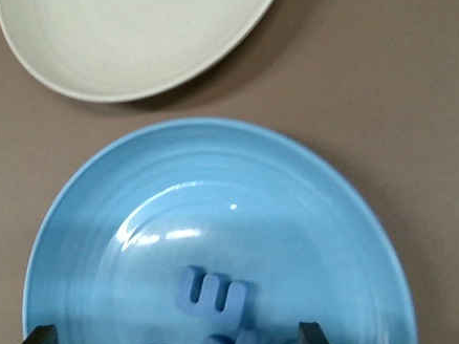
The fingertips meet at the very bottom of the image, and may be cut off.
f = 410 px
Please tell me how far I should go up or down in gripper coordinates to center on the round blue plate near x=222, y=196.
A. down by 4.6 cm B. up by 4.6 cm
B
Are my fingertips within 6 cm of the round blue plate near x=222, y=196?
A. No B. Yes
A
